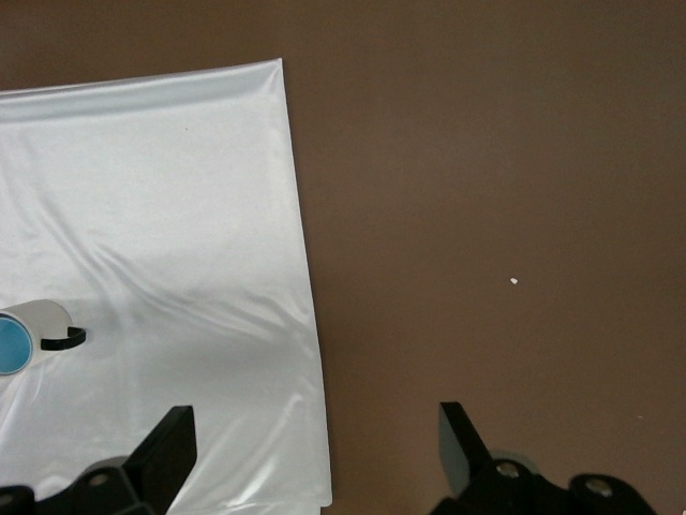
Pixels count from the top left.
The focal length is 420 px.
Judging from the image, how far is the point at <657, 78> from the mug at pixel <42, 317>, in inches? They're about 36.3 in apart.
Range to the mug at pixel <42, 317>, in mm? Roughly 566 mm from the viewpoint.
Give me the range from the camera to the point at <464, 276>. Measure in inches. It's 24.3 in away.
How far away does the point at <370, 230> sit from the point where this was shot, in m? Roughly 0.610 m.
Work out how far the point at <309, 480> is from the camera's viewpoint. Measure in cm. Maybe 65.1 cm.
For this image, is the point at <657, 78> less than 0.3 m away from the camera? nope
